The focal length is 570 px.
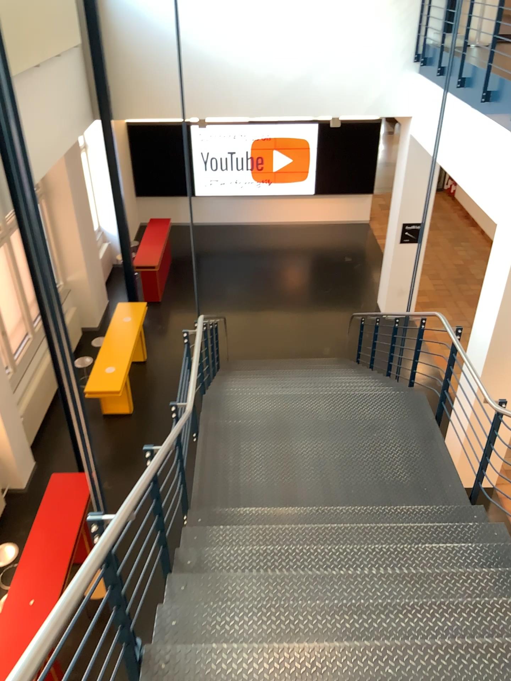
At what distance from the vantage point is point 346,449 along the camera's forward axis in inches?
194

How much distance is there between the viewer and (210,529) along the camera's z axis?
3.80 meters

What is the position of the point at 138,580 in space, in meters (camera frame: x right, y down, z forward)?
(-0.52, 1.10, 2.53)

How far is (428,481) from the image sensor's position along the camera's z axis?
450 cm

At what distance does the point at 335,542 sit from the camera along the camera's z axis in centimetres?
360

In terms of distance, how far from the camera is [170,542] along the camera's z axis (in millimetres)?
3426

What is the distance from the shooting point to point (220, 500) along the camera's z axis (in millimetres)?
4273

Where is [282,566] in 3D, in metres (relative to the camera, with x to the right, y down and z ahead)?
(0.16, 1.35, 3.28)

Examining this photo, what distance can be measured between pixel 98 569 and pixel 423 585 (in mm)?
1900

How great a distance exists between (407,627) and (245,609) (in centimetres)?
77

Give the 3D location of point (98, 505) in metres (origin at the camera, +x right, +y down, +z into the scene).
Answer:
(-0.56, 0.62, 2.06)

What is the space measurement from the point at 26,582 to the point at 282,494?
295cm

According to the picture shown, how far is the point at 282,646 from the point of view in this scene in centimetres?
249

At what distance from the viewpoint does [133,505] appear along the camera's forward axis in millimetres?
1948

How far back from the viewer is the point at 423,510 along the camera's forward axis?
4102 mm
